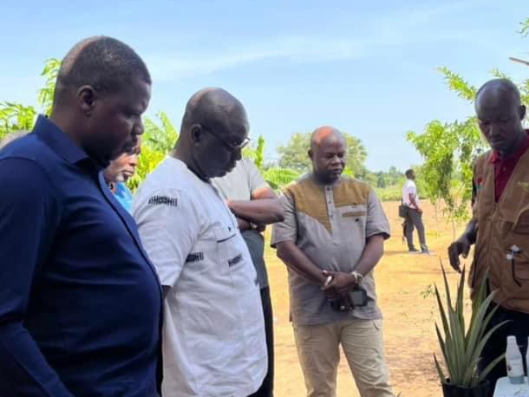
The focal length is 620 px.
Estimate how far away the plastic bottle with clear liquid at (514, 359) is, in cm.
254.3
